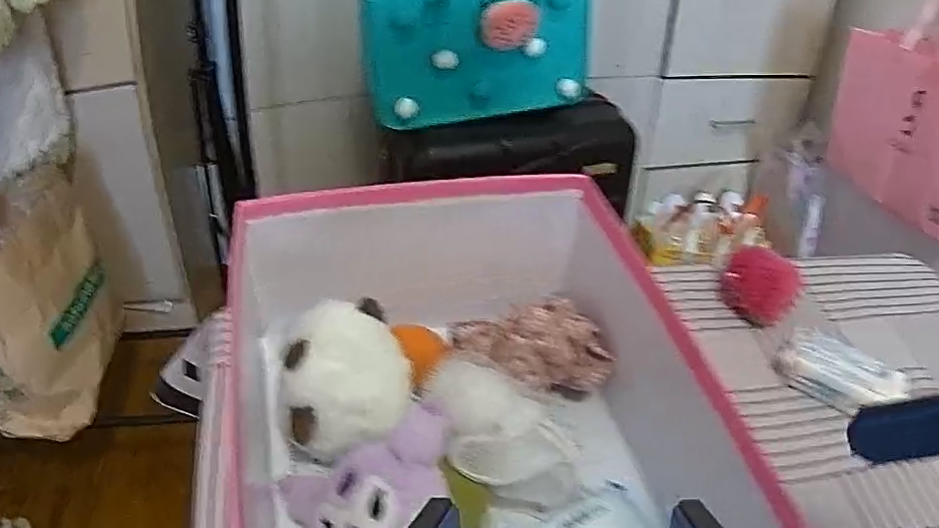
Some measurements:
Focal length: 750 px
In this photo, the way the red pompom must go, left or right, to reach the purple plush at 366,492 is left.
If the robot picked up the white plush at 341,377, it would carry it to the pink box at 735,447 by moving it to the right in the frame.
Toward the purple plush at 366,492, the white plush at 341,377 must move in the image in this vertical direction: down.
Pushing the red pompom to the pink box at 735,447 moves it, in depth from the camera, closer
